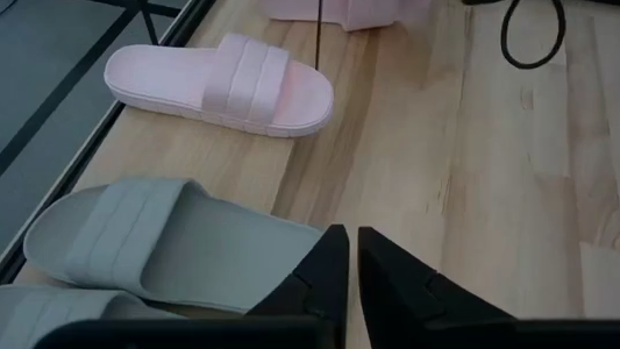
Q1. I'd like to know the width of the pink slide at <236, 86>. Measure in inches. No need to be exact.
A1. 4 inches.

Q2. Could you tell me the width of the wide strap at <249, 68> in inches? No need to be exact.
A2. 3 inches.

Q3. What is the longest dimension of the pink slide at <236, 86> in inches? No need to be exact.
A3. 10 inches.

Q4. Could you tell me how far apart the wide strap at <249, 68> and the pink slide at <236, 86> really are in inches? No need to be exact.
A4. 1 inch.

